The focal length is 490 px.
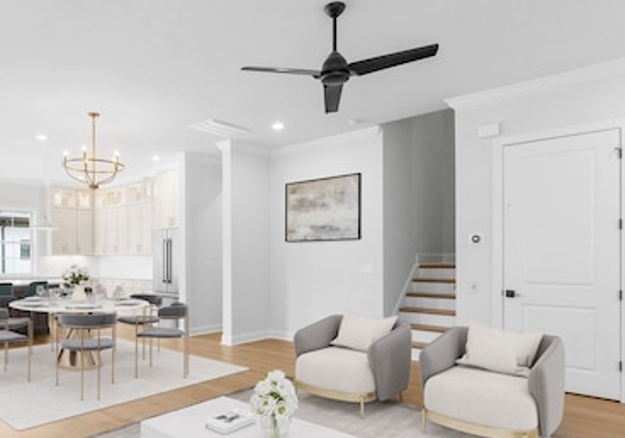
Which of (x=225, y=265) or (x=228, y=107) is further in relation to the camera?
(x=225, y=265)

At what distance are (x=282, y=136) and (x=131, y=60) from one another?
121 inches

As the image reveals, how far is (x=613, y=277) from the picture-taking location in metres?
4.71

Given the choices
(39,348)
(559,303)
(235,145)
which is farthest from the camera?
(235,145)

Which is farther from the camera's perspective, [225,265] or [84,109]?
[225,265]

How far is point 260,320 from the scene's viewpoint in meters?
7.33

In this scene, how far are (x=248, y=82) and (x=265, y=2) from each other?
1.44 m

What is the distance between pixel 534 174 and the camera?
5.11 meters

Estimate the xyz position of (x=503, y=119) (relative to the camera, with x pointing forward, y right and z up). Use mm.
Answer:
(5300, 1802, 947)

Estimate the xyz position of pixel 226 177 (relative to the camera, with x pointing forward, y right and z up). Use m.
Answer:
(6.99, -1.26, 0.59)

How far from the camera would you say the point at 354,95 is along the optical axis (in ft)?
17.5

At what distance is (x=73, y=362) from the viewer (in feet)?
16.8

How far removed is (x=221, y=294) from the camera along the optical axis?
781 cm

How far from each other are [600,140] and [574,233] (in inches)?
32.6

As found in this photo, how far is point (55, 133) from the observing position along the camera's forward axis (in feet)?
19.8

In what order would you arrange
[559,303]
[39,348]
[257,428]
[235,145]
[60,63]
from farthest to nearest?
[235,145]
[39,348]
[559,303]
[60,63]
[257,428]

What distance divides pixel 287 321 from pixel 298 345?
3089 millimetres

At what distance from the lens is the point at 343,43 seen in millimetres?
4011

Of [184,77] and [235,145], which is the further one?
[235,145]

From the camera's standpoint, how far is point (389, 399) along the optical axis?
4.35m

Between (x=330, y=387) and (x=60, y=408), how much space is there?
2.24m

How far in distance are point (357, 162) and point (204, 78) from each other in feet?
9.47

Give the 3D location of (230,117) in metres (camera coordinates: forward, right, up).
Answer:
(5.85, -1.01, 1.19)
